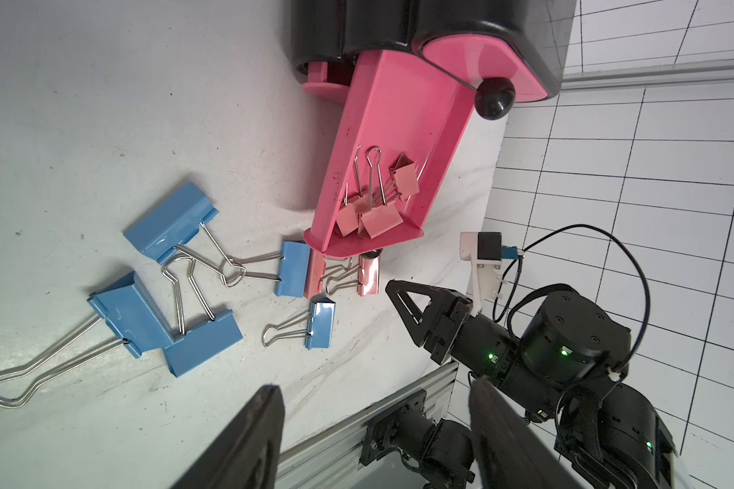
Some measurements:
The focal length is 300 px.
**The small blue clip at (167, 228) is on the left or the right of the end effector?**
left

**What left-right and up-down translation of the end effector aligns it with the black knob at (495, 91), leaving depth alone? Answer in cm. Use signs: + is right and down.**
+9.9, -7.2

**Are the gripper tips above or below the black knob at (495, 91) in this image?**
below

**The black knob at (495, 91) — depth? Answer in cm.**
22.5

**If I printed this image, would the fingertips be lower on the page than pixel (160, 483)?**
no

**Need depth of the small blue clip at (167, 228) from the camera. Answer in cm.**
19.6

